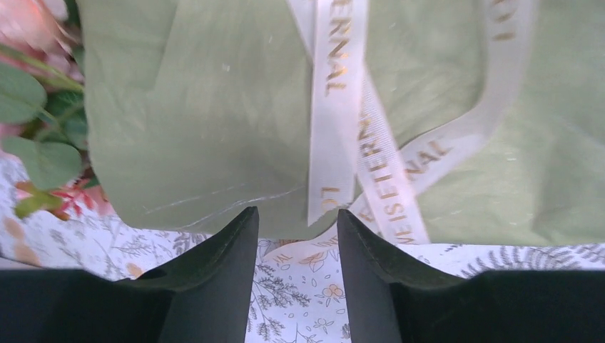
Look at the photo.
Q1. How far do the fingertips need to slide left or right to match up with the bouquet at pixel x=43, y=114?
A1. 5 inches to the left

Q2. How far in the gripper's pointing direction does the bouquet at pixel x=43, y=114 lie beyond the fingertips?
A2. 2 inches

